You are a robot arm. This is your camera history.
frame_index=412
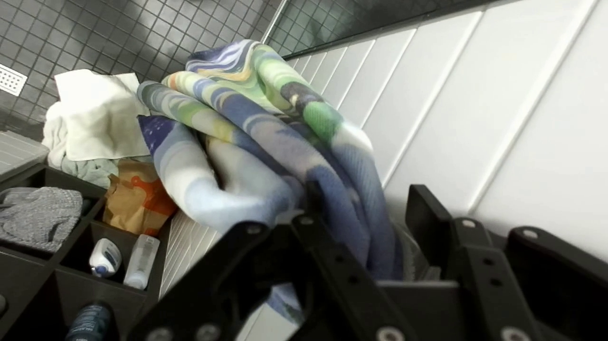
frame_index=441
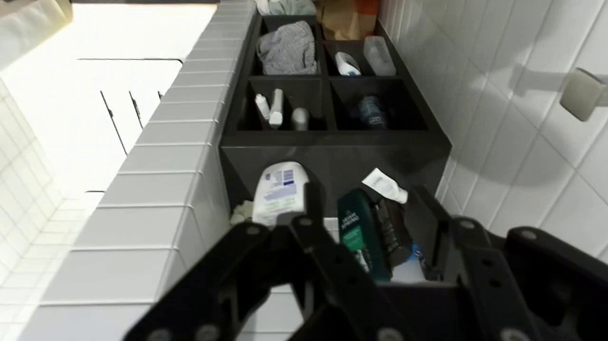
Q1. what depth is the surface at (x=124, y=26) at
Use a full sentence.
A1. From where the picture was taken, the surface at (x=124, y=26) is about 57.5 inches away.

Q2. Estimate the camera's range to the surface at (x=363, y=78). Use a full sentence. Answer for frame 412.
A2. Judging by eye, the surface at (x=363, y=78) is 14.3 inches from the camera.

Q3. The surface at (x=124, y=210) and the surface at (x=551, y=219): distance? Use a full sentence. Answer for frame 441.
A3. The distance of the surface at (x=124, y=210) from the surface at (x=551, y=219) is about 22.0 inches.

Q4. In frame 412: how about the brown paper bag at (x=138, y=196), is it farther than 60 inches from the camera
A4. no

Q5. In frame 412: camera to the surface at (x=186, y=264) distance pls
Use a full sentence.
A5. The surface at (x=186, y=264) lies at roughly 27.9 inches from the camera.

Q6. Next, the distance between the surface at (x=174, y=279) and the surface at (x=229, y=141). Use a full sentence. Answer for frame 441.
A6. The distance from the surface at (x=174, y=279) to the surface at (x=229, y=141) is 12.5 inches.

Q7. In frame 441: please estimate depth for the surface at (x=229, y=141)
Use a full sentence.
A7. The camera sees the surface at (x=229, y=141) at a depth of 26.8 inches.

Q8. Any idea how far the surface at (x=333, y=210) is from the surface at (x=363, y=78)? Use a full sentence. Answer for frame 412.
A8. A straight line from the surface at (x=333, y=210) to the surface at (x=363, y=78) would be 9.7 inches long.

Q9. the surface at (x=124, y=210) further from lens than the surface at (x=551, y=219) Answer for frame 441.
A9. yes

